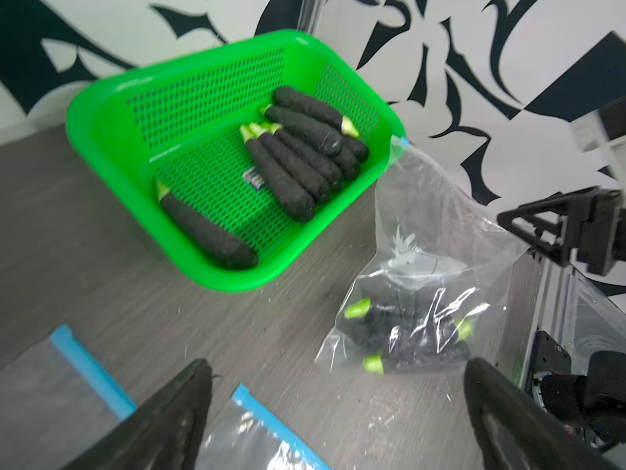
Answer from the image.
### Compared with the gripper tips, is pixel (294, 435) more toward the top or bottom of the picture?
Pixel (294, 435) is closer to the bottom edge than the gripper tips.

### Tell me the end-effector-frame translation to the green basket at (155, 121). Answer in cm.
Shift 22.2 cm to the left, 4.9 cm up and 28.6 cm forward.

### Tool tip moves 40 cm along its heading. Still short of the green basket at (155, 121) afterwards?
No.

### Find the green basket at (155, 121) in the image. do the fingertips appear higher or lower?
The fingertips are lower in the image.

